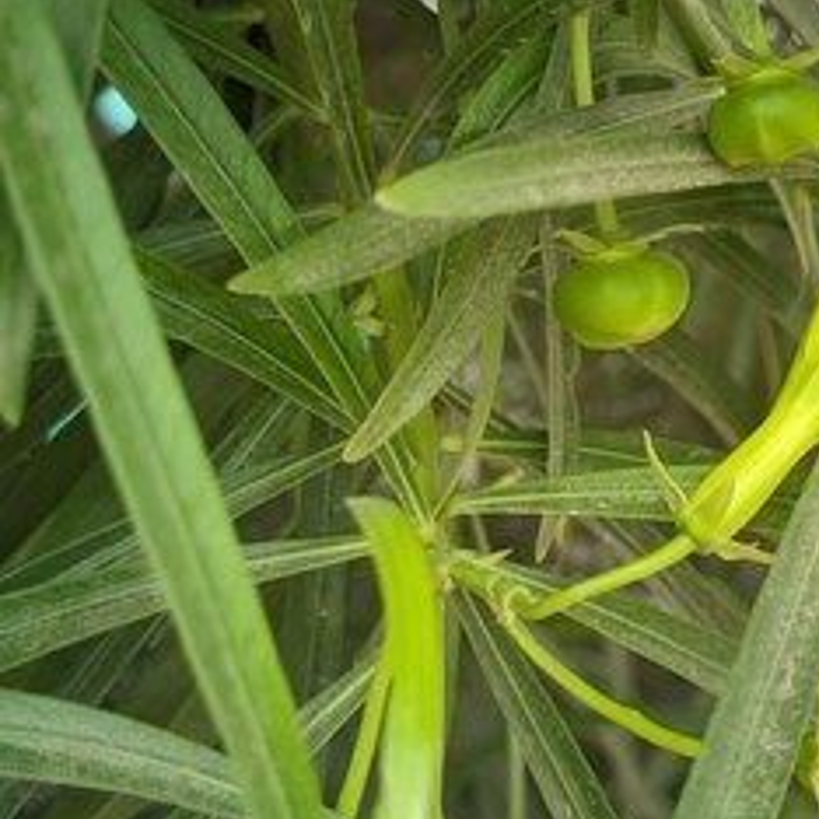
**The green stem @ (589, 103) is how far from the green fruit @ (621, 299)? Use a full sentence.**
The Euclidean distance from the green fruit @ (621, 299) to the green stem @ (589, 103) measures 2.5 cm.

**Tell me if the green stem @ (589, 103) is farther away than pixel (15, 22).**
Yes

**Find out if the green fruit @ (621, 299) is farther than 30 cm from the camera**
Yes

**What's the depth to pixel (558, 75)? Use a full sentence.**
Along the camera's viewing axis, pixel (558, 75) is 44.5 cm out.

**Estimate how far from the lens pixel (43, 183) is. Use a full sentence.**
From the lens, pixel (43, 183) is about 32.1 cm away.

